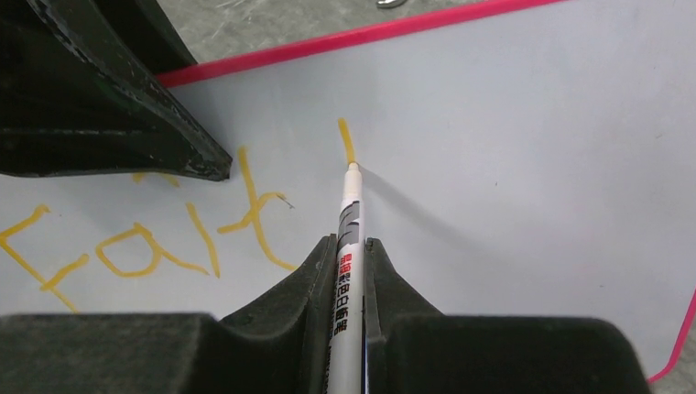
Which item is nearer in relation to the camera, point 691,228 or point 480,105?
point 480,105

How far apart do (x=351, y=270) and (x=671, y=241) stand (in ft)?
0.674

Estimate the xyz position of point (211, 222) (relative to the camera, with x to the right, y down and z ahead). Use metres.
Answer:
(-0.067, 0.012, 0.198)

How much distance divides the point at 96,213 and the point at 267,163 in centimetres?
8.4

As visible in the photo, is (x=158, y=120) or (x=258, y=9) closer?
(x=158, y=120)

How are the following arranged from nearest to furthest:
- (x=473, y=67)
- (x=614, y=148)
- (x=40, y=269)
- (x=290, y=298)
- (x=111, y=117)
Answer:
(x=290, y=298) < (x=111, y=117) < (x=473, y=67) < (x=614, y=148) < (x=40, y=269)

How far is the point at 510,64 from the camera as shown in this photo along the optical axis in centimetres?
16.2

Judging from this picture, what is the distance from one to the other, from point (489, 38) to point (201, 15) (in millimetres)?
353

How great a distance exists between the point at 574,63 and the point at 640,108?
0.043 m

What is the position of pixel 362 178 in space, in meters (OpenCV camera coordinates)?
(0.007, -0.009, 0.187)

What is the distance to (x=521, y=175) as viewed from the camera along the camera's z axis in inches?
7.45

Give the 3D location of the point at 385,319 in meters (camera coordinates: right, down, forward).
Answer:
(0.007, 0.023, 0.076)

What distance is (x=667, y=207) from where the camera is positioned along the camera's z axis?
0.203 m

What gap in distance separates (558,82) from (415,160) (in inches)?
2.75

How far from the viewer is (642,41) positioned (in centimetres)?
15.9

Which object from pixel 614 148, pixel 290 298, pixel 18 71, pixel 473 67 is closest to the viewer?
pixel 290 298

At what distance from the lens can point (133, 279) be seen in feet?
0.695

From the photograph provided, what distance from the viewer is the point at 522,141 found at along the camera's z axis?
0.180 metres

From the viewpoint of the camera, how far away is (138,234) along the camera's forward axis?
198mm

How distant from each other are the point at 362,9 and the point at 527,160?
276 millimetres

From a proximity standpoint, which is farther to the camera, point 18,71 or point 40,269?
point 40,269

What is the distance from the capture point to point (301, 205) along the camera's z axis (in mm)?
195

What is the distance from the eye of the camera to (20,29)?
0.360 ft
